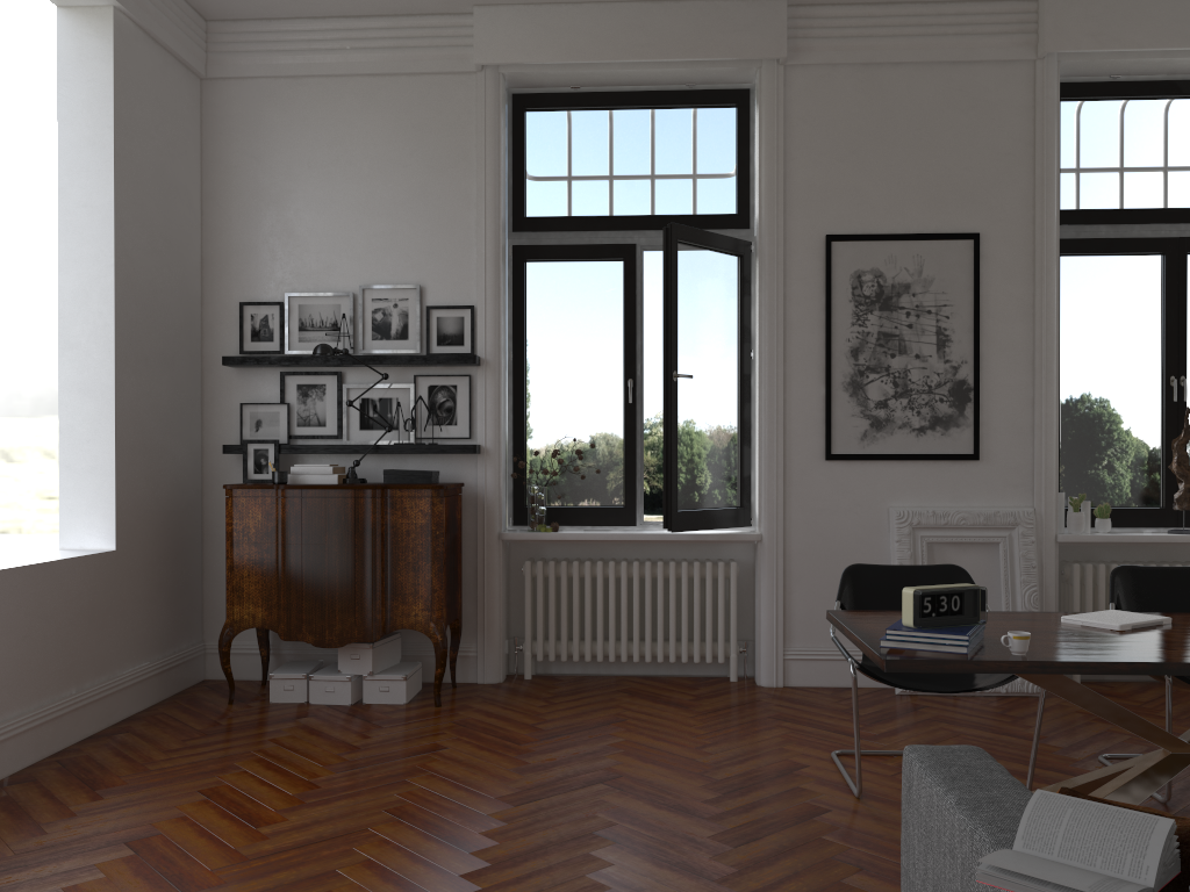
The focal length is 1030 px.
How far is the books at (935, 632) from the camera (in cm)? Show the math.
Endpoints: (885, 629), (980, 632)
Actual span ~ 30.6 cm
Span in the image = sqrt((980 - 885)**2 + (632 - 629)**2) = 95 px
Depth = focal length * actual span / span in the image = 1030 * 30.6 / 95 = 331.8 cm
